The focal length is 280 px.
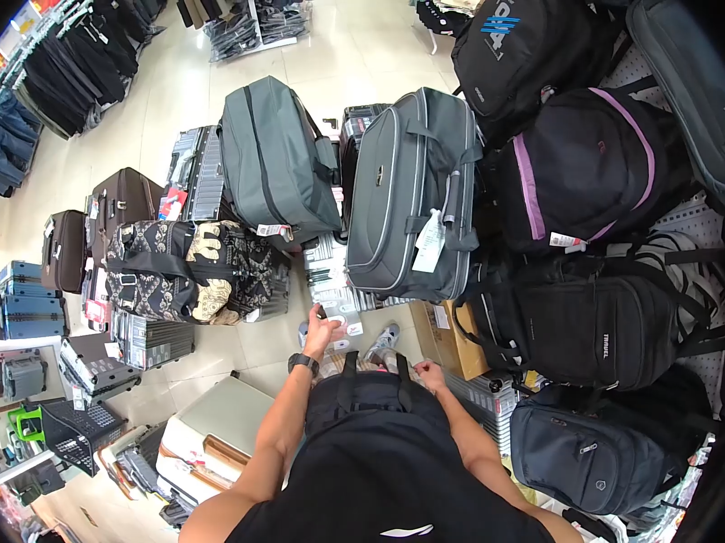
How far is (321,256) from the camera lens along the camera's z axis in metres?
0.860

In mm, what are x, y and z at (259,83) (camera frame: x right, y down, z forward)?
(-274, -516, 595)

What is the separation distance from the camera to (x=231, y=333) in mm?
1382

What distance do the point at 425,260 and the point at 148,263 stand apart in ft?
2.000

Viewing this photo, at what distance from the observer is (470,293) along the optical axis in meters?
0.926

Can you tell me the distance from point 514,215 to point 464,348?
54.3cm

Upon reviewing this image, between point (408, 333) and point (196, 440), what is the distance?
1.195 m

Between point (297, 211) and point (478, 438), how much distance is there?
62.3 centimetres

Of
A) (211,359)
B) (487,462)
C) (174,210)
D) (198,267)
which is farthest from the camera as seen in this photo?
(211,359)

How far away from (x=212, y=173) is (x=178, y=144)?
0.768 feet

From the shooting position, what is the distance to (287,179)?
22.70 inches

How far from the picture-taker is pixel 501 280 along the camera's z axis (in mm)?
764

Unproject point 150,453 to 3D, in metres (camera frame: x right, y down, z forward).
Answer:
(-0.994, 0.857, 0.806)

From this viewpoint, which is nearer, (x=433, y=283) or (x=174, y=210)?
(x=433, y=283)

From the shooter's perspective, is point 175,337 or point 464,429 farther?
point 175,337

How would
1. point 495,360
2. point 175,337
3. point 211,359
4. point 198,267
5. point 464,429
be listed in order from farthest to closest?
1. point 211,359
2. point 175,337
3. point 495,360
4. point 198,267
5. point 464,429

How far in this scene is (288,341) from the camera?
141.4cm

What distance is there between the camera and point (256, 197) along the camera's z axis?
0.574m

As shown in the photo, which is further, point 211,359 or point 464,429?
point 211,359

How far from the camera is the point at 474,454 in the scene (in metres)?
0.399

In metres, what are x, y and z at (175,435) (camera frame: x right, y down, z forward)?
(-0.598, 0.530, 0.629)

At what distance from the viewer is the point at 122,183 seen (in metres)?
0.759

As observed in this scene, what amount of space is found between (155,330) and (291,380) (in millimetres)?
785
